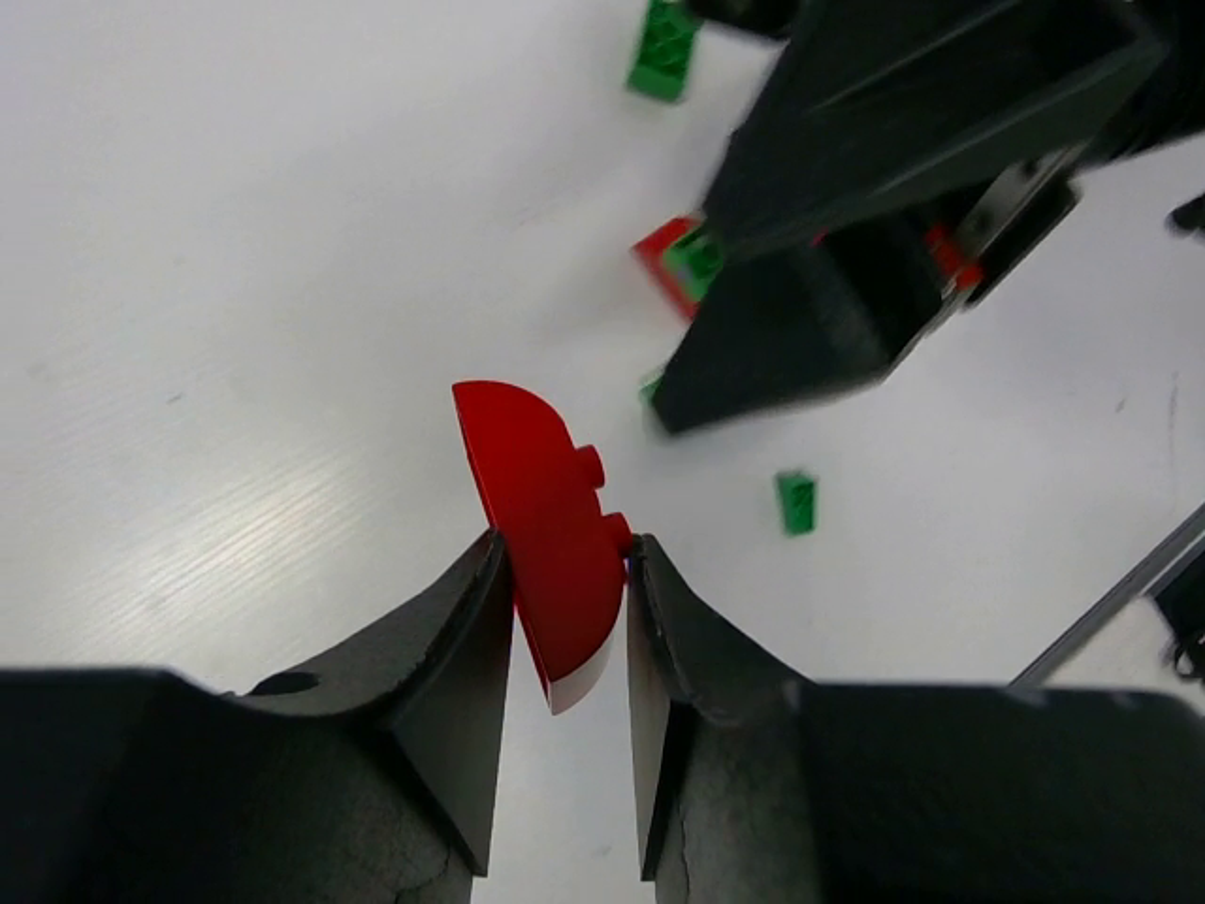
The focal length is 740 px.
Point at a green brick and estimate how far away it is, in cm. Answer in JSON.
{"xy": [659, 74], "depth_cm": 40.5}
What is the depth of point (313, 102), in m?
0.381
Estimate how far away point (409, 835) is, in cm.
6.8
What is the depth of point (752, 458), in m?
0.420
